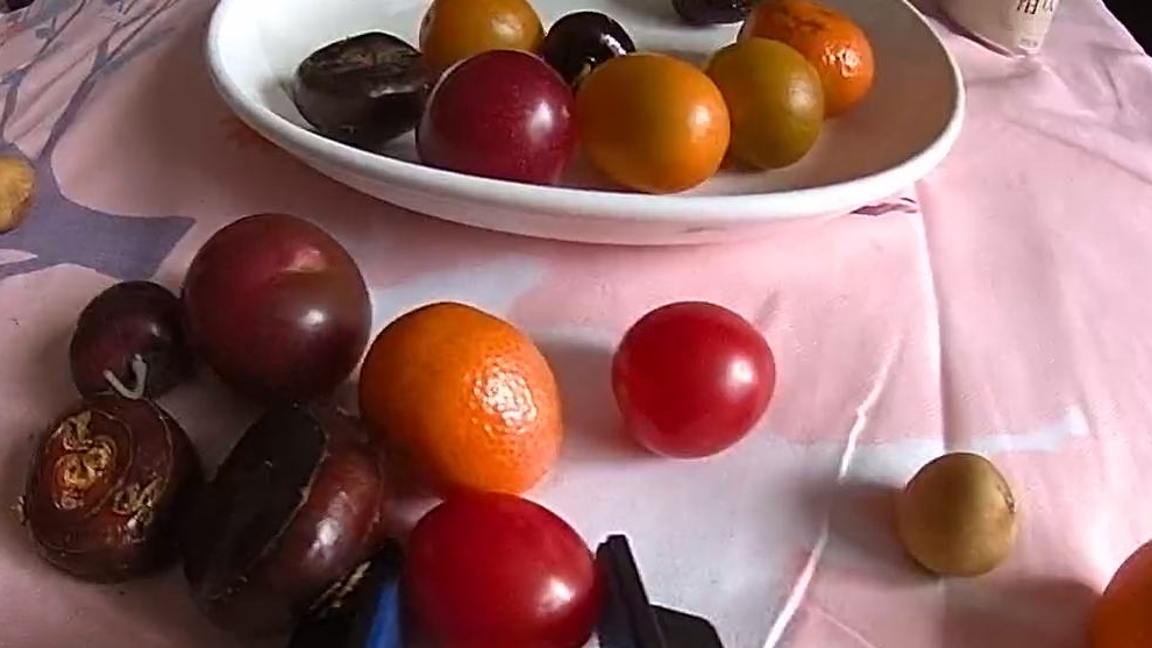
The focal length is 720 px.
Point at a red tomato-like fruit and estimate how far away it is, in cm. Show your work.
Position in the image: (691, 371)
Opposite edges: (612, 379), (774, 379)
Size in the image = 774 - 612 = 162 px
Real size ~ 3.1 cm
Distance = focal length * real size / size in the image = 720 * 3.1 / 162 = 13.8 cm
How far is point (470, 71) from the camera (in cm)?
15.5
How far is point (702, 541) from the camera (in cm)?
13.1
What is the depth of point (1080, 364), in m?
0.154
